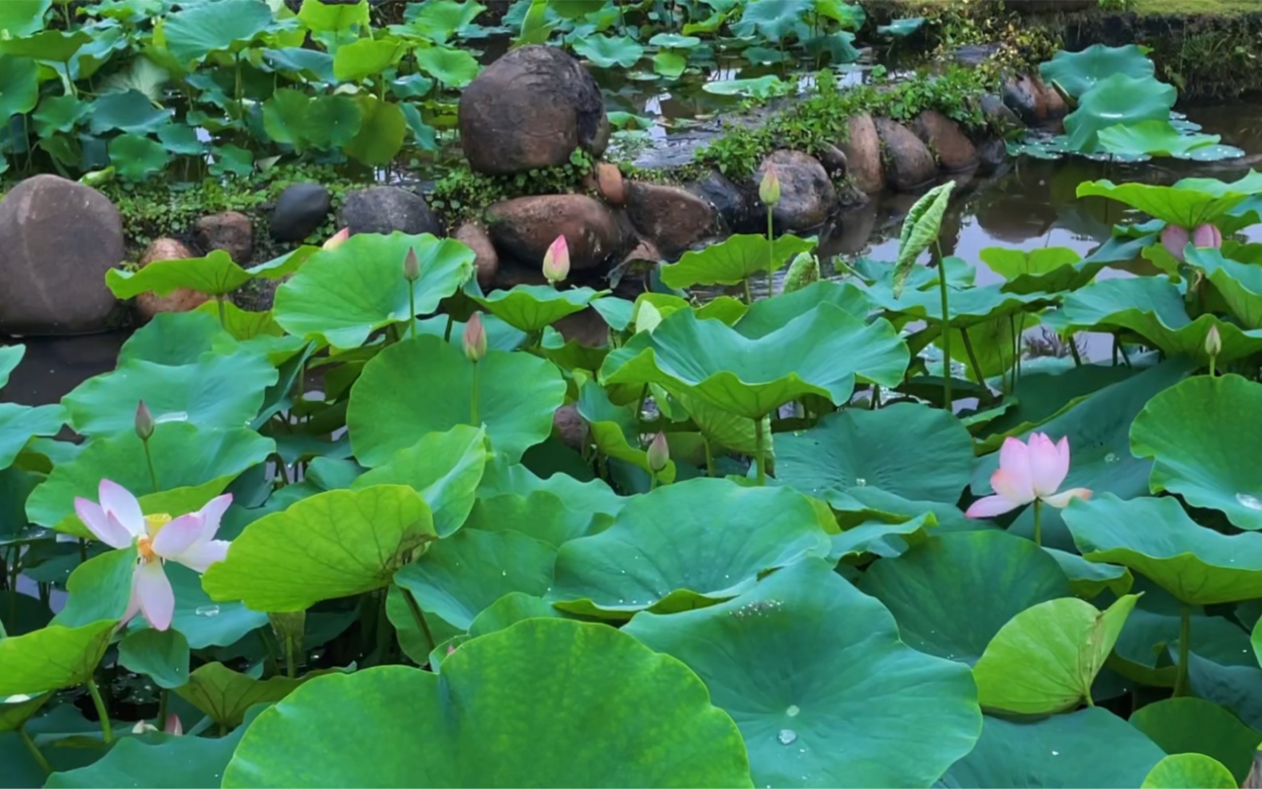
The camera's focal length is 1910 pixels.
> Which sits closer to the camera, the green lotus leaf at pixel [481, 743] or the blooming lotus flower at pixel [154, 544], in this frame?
Closer: the green lotus leaf
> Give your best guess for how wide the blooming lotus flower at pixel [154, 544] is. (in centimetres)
About 19 centimetres.
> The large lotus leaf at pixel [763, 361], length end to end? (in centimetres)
44 centimetres.
